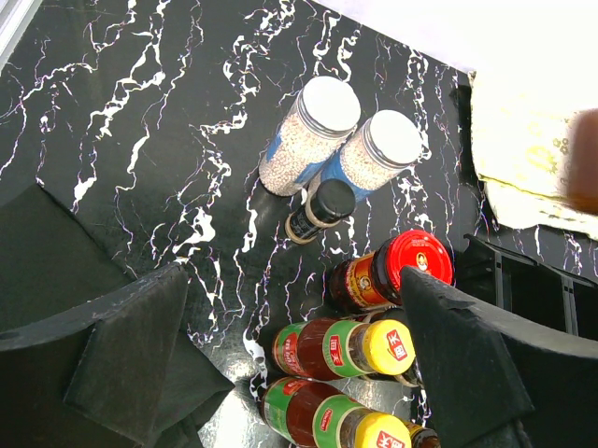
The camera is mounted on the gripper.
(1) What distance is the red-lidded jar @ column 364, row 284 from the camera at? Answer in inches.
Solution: 14.0 inches
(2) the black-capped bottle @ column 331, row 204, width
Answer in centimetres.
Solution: 3.7 centimetres
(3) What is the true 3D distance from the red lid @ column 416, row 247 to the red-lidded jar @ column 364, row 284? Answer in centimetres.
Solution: 6.4 centimetres
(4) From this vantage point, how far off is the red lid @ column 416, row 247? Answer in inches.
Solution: 12.7 inches
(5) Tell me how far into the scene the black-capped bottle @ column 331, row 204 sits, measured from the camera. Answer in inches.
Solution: 13.5 inches
